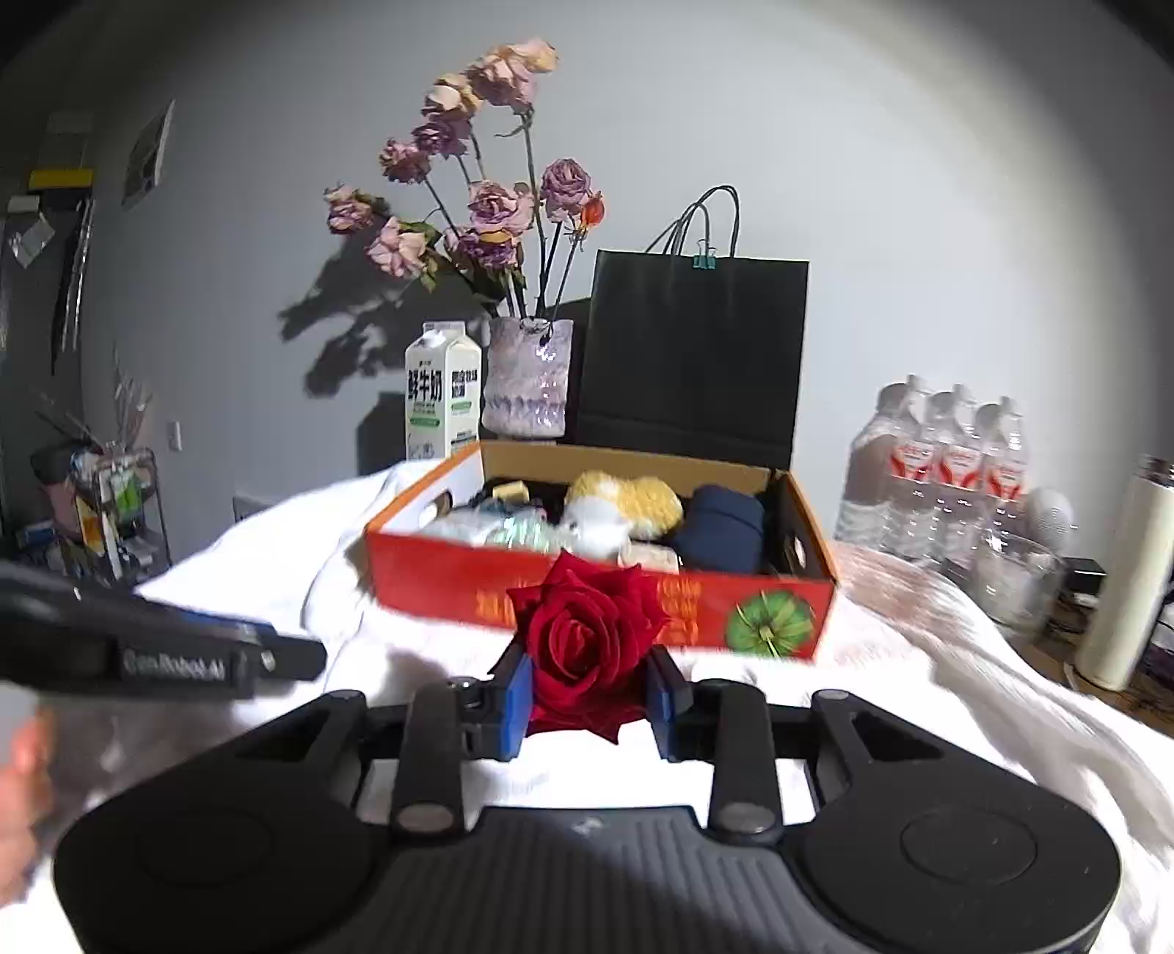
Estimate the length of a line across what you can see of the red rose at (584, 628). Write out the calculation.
Physical span: about 4.2 cm
Opposite edges: (575, 728), (591, 564)
Span in pixels = sqrt((591 - 575)^2 + (728 - 564)^2) = 165 px
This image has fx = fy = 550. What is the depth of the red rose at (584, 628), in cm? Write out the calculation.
Depth = focal length * physical span / span in pixels = 550 * 4.2 / 165 = 14.0 cm
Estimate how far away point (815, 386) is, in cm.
61.4
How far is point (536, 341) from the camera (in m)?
0.620
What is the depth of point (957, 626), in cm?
32.0
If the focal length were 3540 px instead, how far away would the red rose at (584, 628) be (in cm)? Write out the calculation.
Depth = focal length * physical span / span in pixels = 3540 * 4.2 / 165 = 90.1 cm
